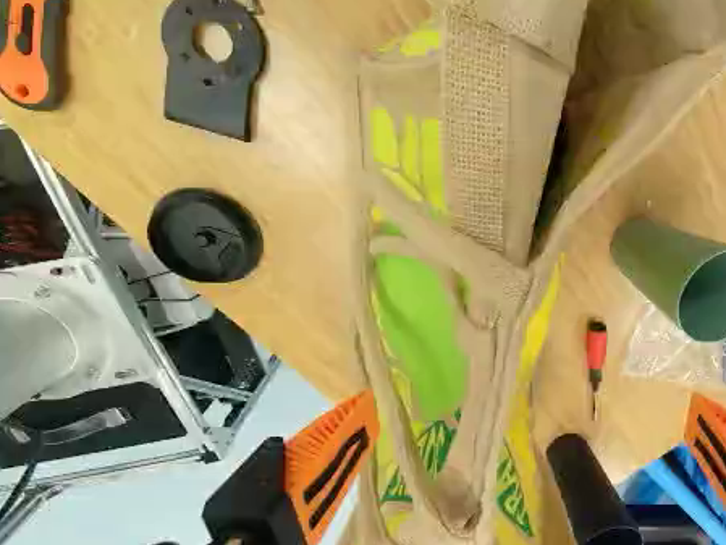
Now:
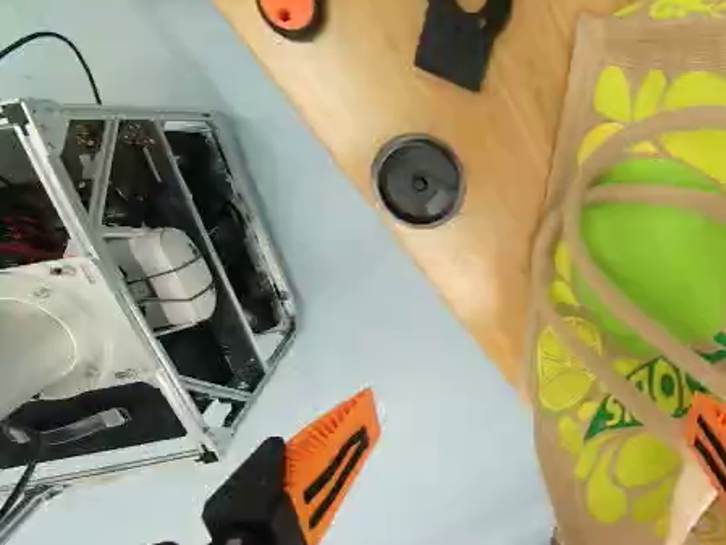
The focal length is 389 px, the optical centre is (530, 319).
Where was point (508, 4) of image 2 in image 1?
[263, 47]
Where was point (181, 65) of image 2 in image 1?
hidden
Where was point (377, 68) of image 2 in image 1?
[133, 126]
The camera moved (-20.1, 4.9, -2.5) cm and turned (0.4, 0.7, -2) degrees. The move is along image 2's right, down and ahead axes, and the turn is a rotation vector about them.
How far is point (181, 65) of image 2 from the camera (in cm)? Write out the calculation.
Same point in image 1: hidden, so can't triangulate
Estimated depth ≈ 82.8 cm
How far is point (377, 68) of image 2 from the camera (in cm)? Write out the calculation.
Same point in image 1: (133, 126)
Lens distortion: too large to triangulate
Estimated depth ≈ 34.5 cm
